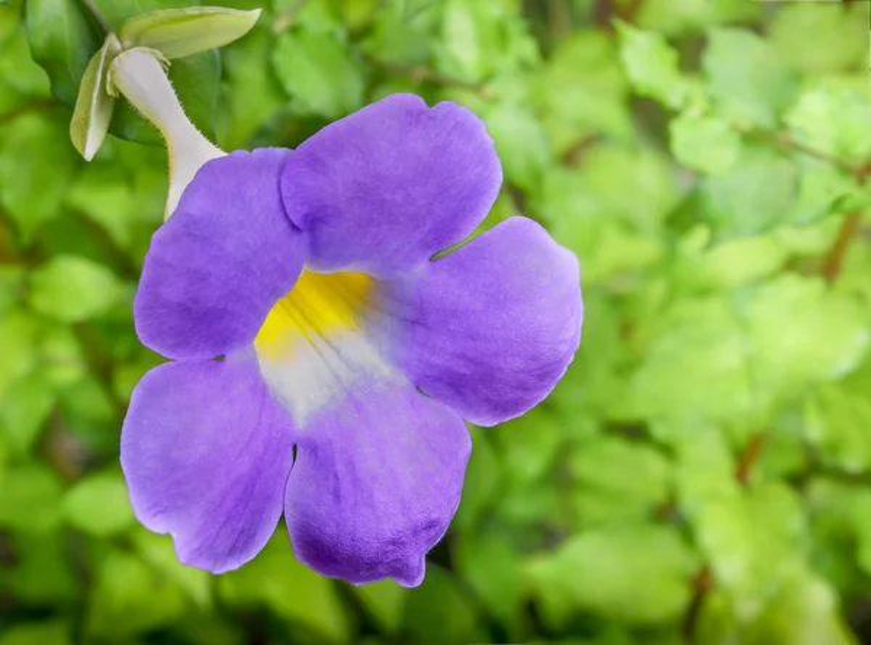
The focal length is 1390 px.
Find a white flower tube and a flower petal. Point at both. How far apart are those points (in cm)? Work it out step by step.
White flower tube: pixel (163, 115), depth ≈ 13.8 cm
Flower petal: pixel (392, 185), depth ≈ 13.5 cm
Gap across the image ≈ 2.4 cm
Depth gap = 13.8 − 13.5 = 0.3 cm
Distance = √(gap across the image² + depth gap²) = √(2.4² + 0.3²) = 2.4 cm
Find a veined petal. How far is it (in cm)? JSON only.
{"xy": [208, 459], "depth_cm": 13.4}
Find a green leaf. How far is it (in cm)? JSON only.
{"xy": [623, 573], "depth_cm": 23.3}
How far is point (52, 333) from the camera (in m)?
0.202
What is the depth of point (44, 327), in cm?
20.1
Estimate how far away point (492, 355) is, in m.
0.145
